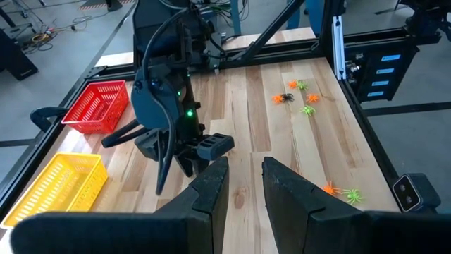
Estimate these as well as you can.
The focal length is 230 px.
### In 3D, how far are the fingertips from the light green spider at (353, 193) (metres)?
Around 0.347 metres to the light green spider at (353, 193).

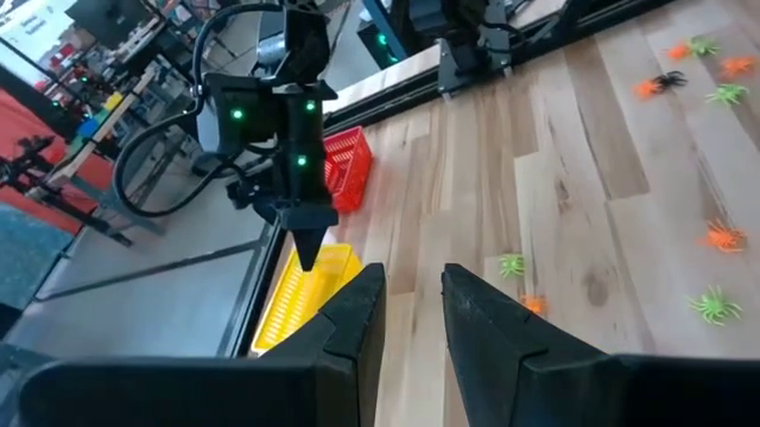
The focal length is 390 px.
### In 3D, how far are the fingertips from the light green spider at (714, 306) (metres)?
Around 0.328 metres to the light green spider at (714, 306).

